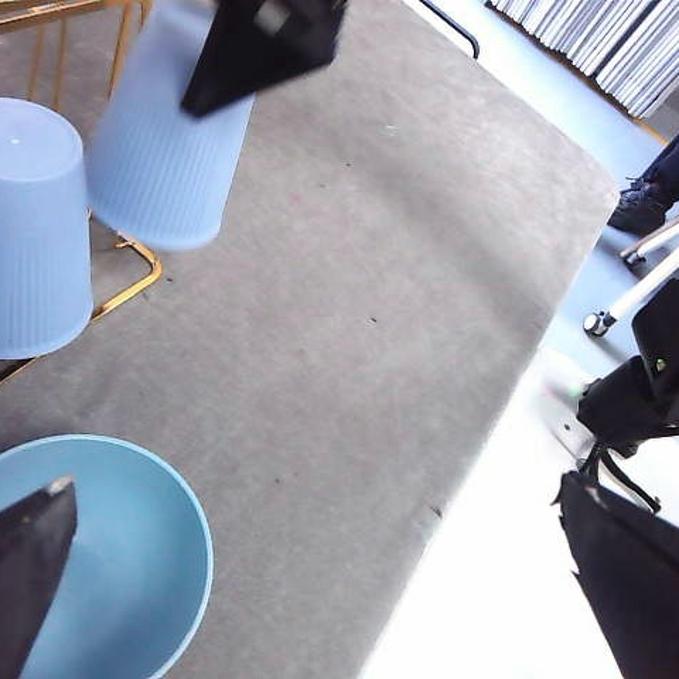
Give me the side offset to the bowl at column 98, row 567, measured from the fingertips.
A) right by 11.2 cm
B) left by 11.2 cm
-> B
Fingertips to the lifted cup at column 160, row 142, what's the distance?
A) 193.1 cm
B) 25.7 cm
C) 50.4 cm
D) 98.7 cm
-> B
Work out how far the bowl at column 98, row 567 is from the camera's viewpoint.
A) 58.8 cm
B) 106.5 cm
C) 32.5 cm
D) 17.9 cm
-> C
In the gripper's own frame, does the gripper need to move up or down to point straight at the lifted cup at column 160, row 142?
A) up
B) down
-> A
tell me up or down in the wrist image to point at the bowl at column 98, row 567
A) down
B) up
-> A
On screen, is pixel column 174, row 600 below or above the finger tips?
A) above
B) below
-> B
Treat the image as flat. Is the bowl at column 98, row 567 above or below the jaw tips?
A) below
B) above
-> A
